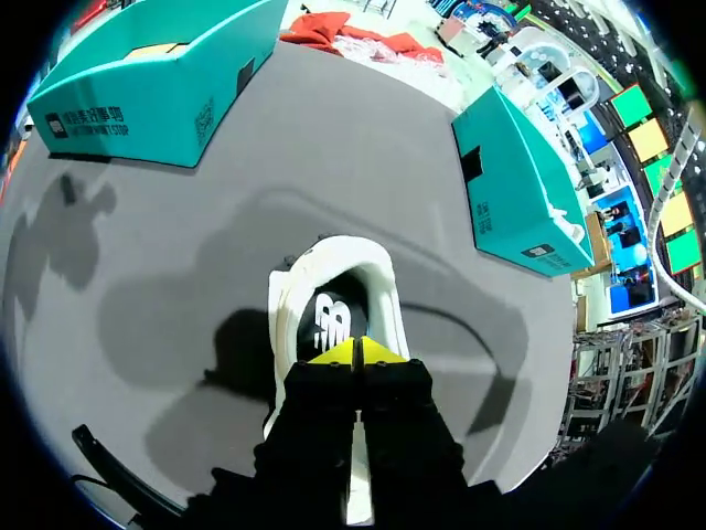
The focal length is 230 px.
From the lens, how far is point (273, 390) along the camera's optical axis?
18.2 cm

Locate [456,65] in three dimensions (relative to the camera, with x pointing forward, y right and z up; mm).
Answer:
(2715, 1695, 3191)

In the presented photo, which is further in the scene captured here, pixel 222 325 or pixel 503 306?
pixel 503 306

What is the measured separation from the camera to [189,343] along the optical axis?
0.162 metres

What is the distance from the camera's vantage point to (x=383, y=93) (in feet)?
1.194

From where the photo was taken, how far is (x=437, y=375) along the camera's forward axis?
0.833 feet

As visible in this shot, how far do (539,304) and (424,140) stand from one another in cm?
43.7

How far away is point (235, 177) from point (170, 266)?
116mm

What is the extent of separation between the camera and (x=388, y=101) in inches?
14.23

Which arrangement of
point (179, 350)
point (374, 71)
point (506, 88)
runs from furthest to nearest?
point (506, 88), point (374, 71), point (179, 350)

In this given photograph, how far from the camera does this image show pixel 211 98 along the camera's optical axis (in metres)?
0.164

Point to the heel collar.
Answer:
(332, 252)

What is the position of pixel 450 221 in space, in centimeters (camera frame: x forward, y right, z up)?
(33.0, 14.3, 5.0)

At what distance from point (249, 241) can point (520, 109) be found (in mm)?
553

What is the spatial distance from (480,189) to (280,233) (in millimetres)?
316

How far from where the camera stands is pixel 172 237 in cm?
17.7

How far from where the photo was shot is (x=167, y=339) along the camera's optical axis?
153 millimetres

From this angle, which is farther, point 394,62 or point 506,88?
point 506,88
